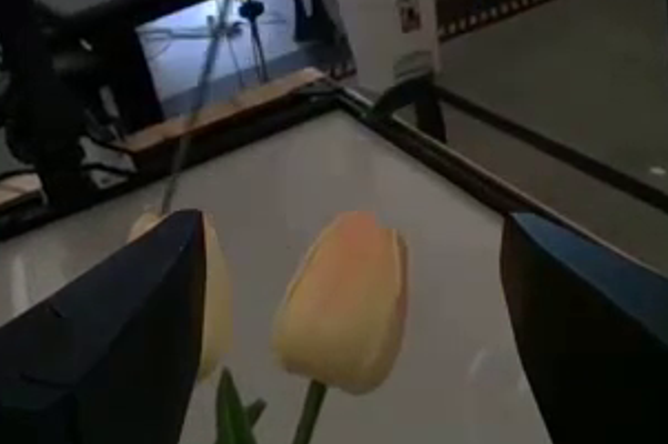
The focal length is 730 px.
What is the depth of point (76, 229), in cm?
83.7
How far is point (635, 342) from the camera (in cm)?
7.1
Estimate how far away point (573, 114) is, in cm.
258.1
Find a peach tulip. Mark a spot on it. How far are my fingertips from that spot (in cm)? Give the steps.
Where the fingertips would meet: pixel (361, 239), depth: about 10.9 cm
Peach tulip: pixel (338, 334), depth: about 18.0 cm
Forward = object depth - fingertip depth = 18.0 - 10.9 = 7.1 cm
Right of the fingertips: about 0.1 cm
Down from the fingertips: about 3.6 cm
Distance = sqrt(forward^2 + right^2 + down^2) = sqrt(7.1^2 + 0.1^2 + 3.6^2) = 8.0 cm
